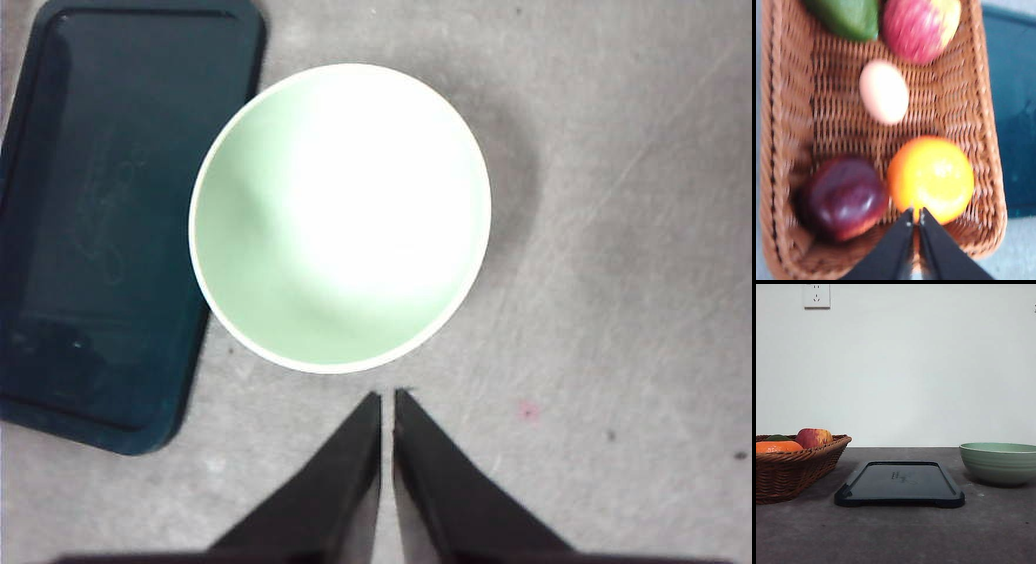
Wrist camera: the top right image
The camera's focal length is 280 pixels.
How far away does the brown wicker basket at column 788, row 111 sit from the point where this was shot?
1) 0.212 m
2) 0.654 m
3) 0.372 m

1

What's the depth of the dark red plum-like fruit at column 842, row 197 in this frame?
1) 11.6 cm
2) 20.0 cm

2

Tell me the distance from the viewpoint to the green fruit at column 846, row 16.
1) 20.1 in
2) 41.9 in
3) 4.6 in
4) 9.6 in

4

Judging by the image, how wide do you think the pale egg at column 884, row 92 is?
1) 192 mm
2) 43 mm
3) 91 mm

2

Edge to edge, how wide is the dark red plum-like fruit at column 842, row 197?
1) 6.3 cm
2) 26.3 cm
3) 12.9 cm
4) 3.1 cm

1

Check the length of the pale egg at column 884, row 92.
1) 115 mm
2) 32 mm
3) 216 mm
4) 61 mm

4

